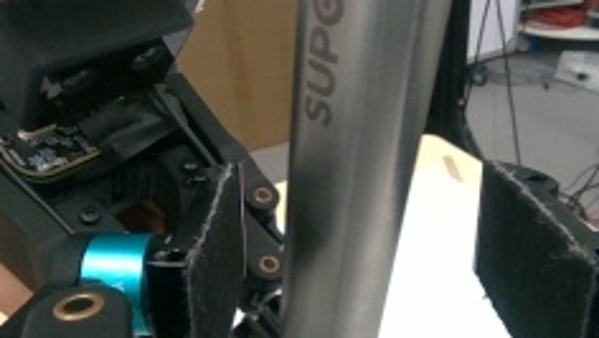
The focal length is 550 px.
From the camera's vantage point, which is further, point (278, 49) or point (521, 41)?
point (521, 41)

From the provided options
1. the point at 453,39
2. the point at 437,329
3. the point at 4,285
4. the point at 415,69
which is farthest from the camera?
the point at 453,39

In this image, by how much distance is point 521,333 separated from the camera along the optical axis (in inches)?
3.38

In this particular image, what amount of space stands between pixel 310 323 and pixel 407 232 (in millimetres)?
465

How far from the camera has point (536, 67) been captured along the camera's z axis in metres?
2.564

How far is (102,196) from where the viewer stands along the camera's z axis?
149 mm

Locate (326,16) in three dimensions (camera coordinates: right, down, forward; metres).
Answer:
(0.004, -0.024, 0.088)

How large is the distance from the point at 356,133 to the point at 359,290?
0.109ft

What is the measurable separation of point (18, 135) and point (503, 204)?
0.115 metres

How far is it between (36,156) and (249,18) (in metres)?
1.802

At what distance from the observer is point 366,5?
3.34 inches

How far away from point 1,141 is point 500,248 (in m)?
0.119

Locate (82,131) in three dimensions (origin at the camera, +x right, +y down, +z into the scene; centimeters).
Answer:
(-5.6, -1.0, 14.4)

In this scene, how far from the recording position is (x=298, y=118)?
0.100m

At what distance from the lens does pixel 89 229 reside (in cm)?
13.7

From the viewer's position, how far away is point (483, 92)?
2391 millimetres

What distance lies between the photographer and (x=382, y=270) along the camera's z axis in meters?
0.108

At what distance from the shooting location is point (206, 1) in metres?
1.785

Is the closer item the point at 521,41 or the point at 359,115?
the point at 359,115

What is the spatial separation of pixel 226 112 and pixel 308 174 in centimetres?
189.7

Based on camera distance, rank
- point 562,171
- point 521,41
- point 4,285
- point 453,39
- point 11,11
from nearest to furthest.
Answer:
point 11,11, point 4,285, point 453,39, point 562,171, point 521,41

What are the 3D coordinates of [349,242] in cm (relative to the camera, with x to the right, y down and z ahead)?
(0.9, 1.4, 10.3)
